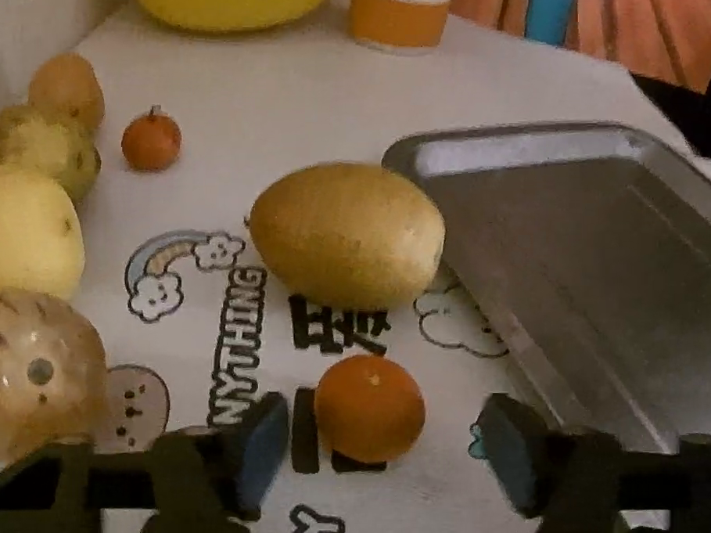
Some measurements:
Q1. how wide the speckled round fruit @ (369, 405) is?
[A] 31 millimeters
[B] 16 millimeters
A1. [A]

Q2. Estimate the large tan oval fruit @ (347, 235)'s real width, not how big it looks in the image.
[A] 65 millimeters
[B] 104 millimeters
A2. [A]

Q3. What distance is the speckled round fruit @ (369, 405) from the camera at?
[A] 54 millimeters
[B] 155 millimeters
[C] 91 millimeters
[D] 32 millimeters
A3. [B]

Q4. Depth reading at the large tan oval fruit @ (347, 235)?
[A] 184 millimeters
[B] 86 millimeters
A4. [A]

